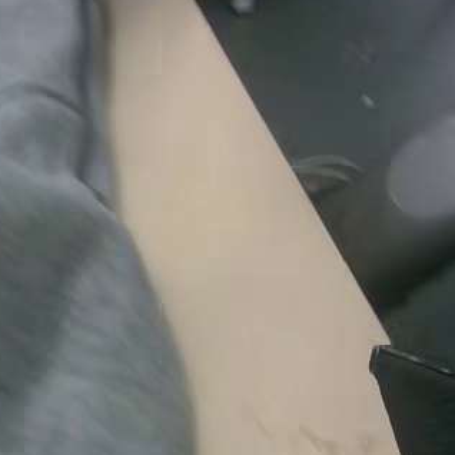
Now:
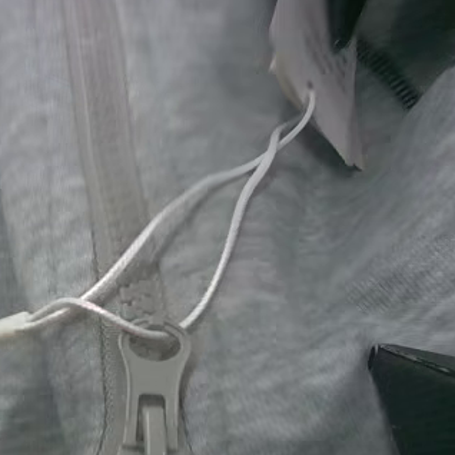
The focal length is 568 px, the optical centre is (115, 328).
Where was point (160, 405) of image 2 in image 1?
out of view
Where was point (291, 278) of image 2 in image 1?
out of view
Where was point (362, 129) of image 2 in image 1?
out of view
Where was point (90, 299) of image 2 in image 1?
out of view
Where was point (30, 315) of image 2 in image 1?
out of view
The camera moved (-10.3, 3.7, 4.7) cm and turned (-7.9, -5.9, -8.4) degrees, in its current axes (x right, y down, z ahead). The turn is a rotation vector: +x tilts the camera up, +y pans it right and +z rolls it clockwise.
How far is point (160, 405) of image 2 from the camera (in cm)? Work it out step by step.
Match in image 1: out of view, so can't triangulate
Estimated depth ≈ 9.1 cm
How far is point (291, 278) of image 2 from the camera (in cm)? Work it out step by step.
Match in image 1: out of view, so can't triangulate
Estimated depth ≈ 11.3 cm
